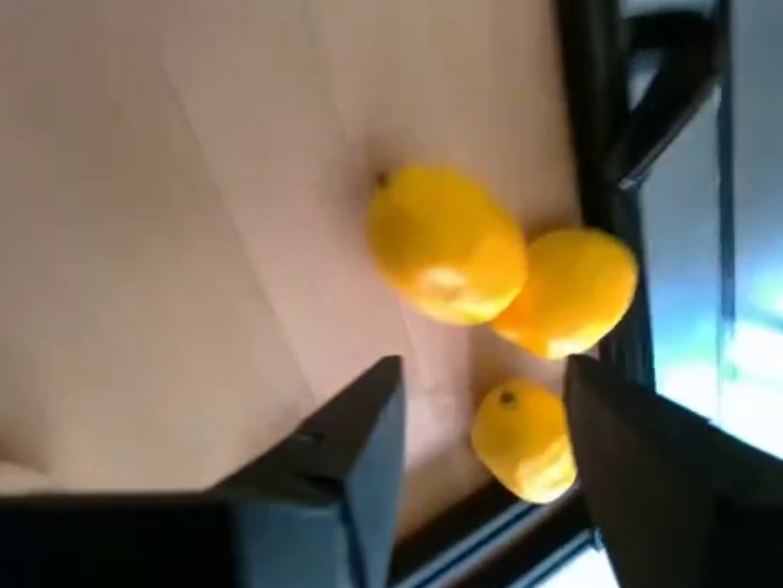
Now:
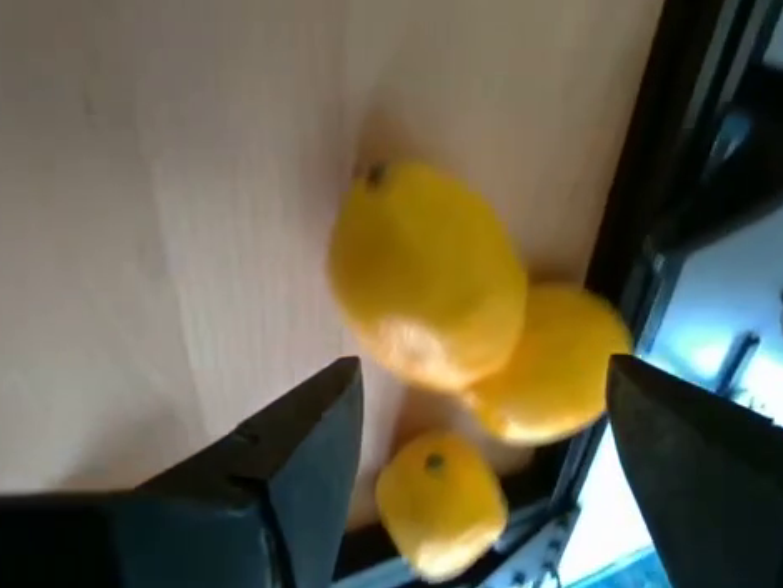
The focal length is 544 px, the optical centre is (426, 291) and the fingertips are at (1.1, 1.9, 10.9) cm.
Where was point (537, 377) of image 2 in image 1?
[555, 300]
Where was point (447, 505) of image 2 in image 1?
[528, 430]
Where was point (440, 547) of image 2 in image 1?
[534, 465]
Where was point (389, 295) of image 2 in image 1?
[416, 262]
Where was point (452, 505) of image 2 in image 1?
[532, 429]
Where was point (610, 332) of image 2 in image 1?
[604, 250]
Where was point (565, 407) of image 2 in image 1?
[589, 316]
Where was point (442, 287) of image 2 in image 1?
[451, 247]
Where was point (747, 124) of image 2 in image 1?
[657, 57]
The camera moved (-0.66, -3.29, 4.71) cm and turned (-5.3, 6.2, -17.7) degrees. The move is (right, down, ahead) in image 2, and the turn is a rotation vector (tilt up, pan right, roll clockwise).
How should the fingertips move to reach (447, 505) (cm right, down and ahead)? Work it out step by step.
Same point in image 1: (528, 430)
Lens distortion: small
Corrected for the turn = (528, 430) rotated by (5.3, -6.2, 17.7) degrees = (430, 392)
Shift in y = 392 - 505 = -113 px
Pixels from centre = 392 - 291 = 101 px
Depth = (focal length × move down - pixels from centre × move ahead) / shift = (544 × (-3.29) - 101 × 4.71) / (-113) = (-1789.76 - 475.71) / (-113) = -2265.47 / (-113) = 20.0 cm
Right of the camera = (x - centre x) × depth / focal length = (447 - 426) × 20.0 / 544 = 0.8 cm
Down from the camera = (y - centre y) × depth / focal length = (505 - 291) × 20.0 / 544 = 7.9 cm
Offset = (right, down, depth) - fingertips = (0.8, 7.9, 20.0) - (1.1, 1.9, 10.9) = (-0.3, 6.0, 9.1) cm
Would the fingertips close on that exact spot? no
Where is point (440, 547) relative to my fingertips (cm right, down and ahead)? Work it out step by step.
Same point in image 1: (534, 465)
Lens distortion: small
Corrected for the turn = (534, 465) rotated by (5.3, -6.2, 17.7) degrees = (425, 425)
Shift in y = 425 - 547 = -122 px
Pixels from centre = 425 - 291 = 134 px
Depth = (focal length × move down - pixels from centre × move ahead) / shift = (544 × (-3.29) - 134 × 4.71) / (-122) = (-1789.76 - 631.14) / (-122) = -2420.9 / (-122) = 19.8 cm
Right of the camera = (x - centre x) × depth / focal length = (440 - 426) × 19.8 / 544 = 0.5 cm
Down from the camera = (y - centre y) × depth / focal length = (547 - 291) × 19.8 / 544 = 9.3 cm
Offset = (right, down, depth) - fingertips = (0.5, 9.3, 19.8) - (1.1, 1.9, 10.9) = (-0.6, 7.4, 8.9) cm
Would the fingertips close on that exact spot? no
